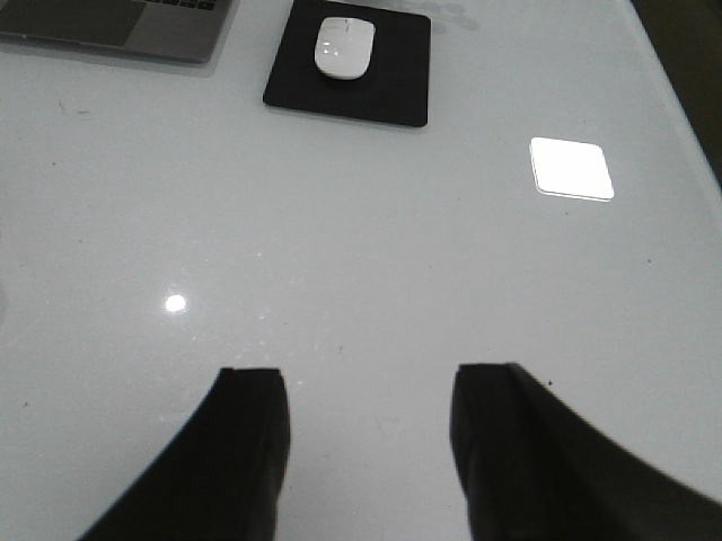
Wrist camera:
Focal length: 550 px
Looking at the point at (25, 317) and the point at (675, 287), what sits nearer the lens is the point at (25, 317).
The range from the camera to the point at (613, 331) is 43 cm.
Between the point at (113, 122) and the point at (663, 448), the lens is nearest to the point at (663, 448).
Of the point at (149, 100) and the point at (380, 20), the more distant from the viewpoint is the point at (380, 20).
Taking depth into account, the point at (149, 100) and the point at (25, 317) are 24 cm apart.
